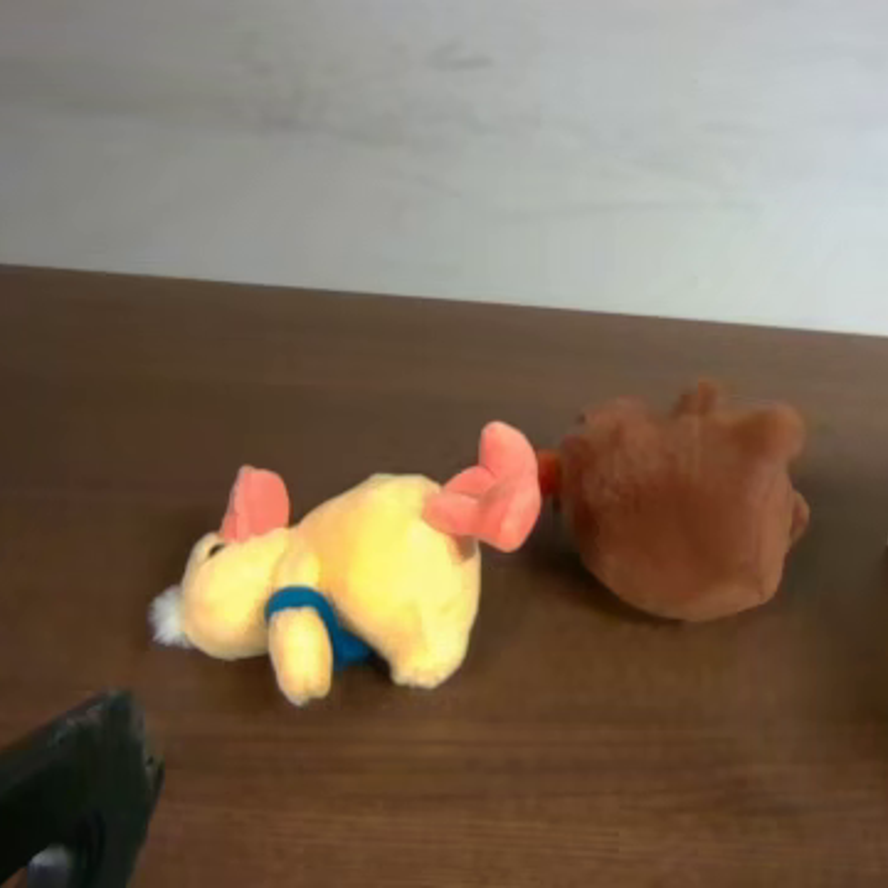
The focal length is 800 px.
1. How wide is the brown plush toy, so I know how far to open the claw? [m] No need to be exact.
0.10 meters
